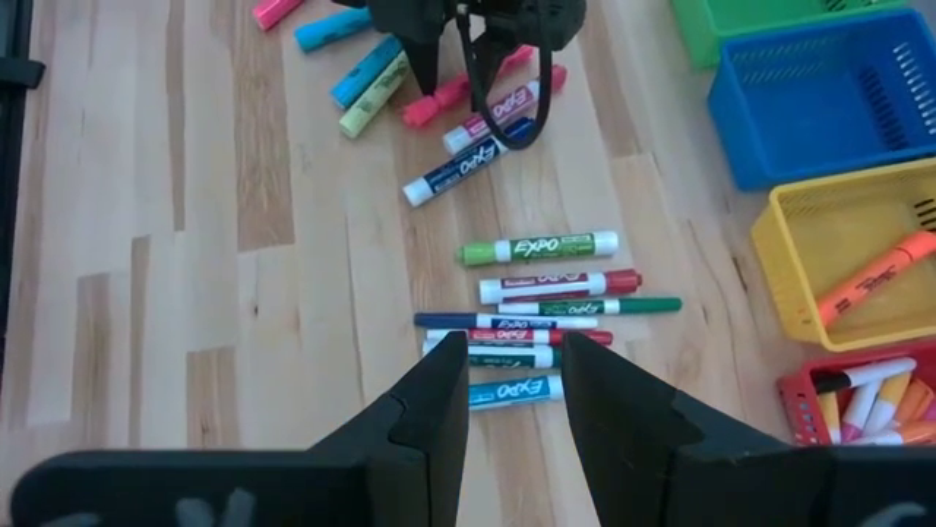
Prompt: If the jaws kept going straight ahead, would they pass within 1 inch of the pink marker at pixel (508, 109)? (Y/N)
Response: N

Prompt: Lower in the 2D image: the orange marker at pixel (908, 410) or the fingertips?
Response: In the 2D image, the orange marker at pixel (908, 410) appears lower than the fingertips.

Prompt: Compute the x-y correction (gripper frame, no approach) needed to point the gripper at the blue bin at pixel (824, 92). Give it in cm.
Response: In the gripper frame, pointing the fingers straight at the blue bin at pixel (824, 92) calls for a shift of 28.9 centimeters to the right and 5.3 centimeters up.

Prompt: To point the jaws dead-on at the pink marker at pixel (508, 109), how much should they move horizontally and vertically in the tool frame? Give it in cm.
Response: Aligning the claw with the pink marker at pixel (508, 109) in gripper coordinates takes 2.0 centimeters to the right and 3.9 centimeters up.

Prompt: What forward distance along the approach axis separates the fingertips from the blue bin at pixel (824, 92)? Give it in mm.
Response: The blue bin at pixel (824, 92) is 330 millimeters ahead.

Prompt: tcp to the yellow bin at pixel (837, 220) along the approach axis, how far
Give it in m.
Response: Approximately 0.264 meters.

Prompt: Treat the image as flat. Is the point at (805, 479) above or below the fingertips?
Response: The point at (805, 479) appears below the fingertips in the image.

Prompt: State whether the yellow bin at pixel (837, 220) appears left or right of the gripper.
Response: I'm going with right.

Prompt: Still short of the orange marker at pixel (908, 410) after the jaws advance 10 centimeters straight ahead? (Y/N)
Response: Y

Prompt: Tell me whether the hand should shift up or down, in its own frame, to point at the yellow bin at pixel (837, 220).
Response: To aim directly at the yellow bin at pixel (837, 220), the end effector must shift, in its own frame, down.

